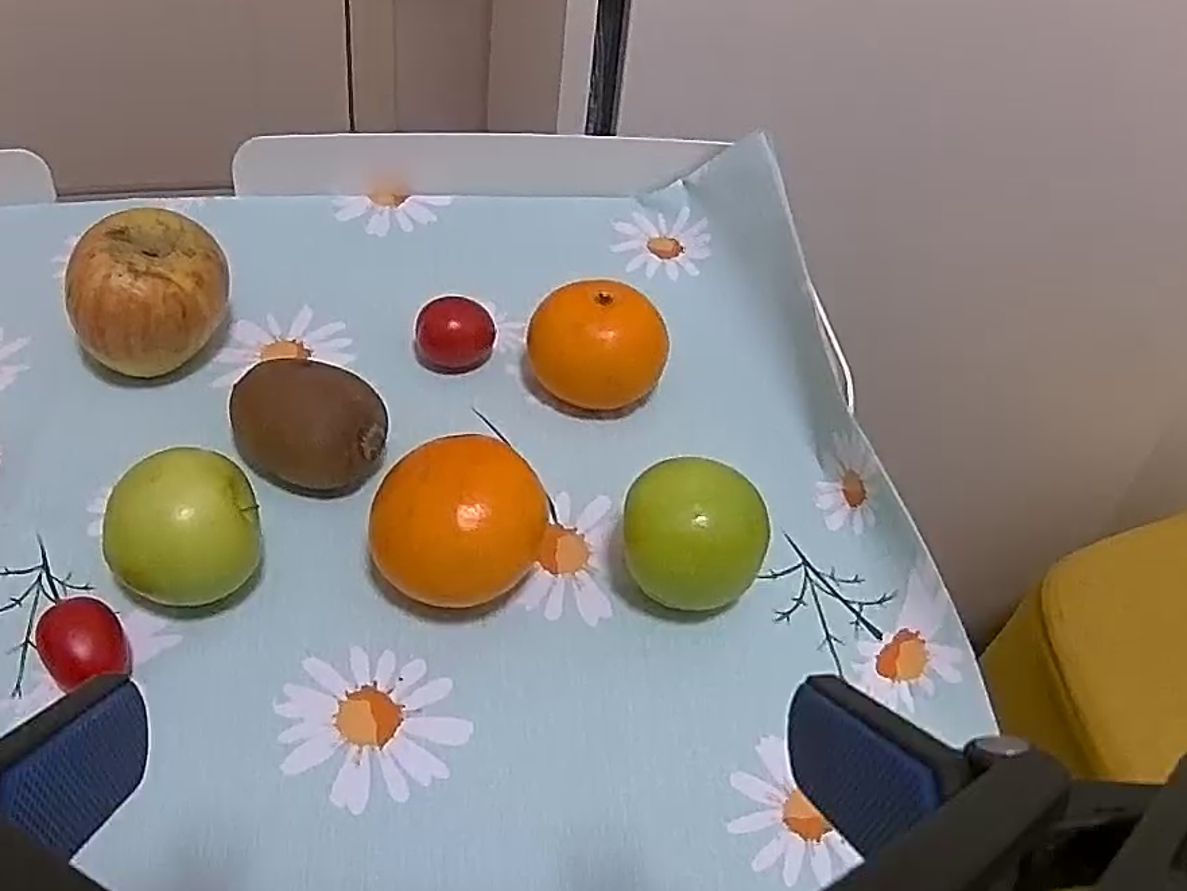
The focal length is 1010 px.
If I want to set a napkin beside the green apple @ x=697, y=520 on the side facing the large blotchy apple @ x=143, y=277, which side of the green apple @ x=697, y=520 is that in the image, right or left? left
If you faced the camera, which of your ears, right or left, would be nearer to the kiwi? right
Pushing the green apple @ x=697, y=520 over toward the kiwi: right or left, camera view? left
